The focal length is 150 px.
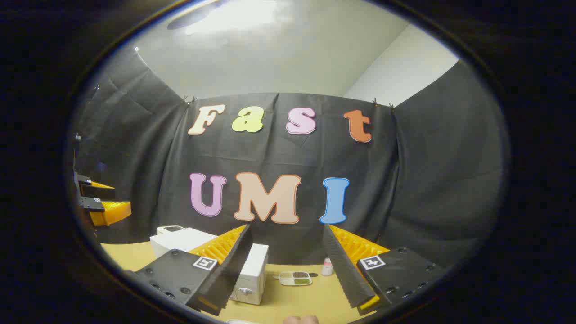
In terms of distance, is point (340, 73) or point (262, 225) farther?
point (340, 73)

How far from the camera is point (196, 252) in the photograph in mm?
72

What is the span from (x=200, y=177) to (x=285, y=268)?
2.686 feet

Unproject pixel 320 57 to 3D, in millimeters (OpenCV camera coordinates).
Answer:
(405, -1581, 1356)

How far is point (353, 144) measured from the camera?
83.5cm

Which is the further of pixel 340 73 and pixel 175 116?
pixel 340 73

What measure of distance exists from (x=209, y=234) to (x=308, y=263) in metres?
0.594

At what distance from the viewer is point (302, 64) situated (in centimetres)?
150.8

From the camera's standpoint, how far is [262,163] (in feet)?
2.684

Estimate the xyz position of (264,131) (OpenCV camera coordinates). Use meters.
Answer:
(-0.151, -0.235, 0.873)

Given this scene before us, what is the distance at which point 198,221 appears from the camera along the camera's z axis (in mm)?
723

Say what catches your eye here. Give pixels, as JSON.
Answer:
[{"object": "table", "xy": [315, 297]}]

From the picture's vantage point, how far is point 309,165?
812mm

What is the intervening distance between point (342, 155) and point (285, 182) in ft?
1.260

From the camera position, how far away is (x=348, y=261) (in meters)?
0.070

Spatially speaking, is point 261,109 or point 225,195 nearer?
point 225,195

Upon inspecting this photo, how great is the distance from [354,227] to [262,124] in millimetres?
921

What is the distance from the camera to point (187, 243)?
1.232ft
